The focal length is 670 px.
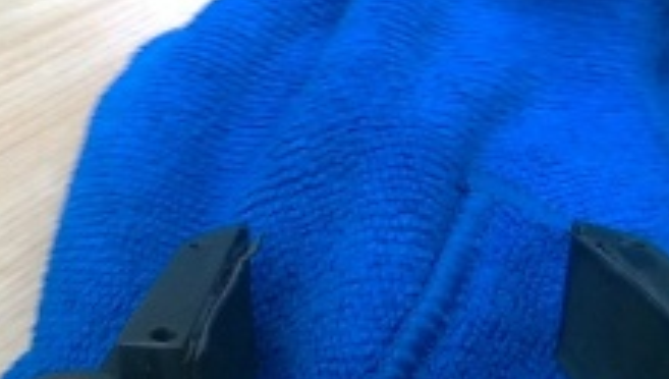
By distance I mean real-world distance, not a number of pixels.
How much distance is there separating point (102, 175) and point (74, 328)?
27 mm

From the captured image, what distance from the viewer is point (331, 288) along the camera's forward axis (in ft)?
0.316

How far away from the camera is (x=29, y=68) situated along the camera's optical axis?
0.182 meters

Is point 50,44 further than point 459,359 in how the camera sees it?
Yes

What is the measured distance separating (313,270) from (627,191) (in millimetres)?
55

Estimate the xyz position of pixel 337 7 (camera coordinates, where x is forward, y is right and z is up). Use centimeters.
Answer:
(14.1, 0.1, 3.8)

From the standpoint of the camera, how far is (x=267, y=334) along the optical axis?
0.096m

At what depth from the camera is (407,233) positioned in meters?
0.100

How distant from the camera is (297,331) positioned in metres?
0.095

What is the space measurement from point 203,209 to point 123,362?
0.043 meters

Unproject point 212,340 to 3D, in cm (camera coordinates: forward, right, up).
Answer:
(7.3, -1.4, -1.7)

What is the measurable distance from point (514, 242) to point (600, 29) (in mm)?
65

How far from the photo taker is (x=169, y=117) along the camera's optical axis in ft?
0.391

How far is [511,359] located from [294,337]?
0.031 metres

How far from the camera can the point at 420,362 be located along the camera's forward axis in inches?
3.56

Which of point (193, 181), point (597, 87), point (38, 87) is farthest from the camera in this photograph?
point (38, 87)

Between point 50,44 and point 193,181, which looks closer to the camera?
point 193,181

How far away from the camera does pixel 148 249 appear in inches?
4.00

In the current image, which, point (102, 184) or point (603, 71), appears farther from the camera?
point (603, 71)

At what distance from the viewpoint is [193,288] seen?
8.0 cm

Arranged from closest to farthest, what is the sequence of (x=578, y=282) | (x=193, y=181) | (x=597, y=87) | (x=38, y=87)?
(x=578, y=282) < (x=193, y=181) < (x=597, y=87) < (x=38, y=87)

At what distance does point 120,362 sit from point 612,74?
4.40 inches

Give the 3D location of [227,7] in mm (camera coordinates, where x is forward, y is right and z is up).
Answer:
(139, -22, 37)
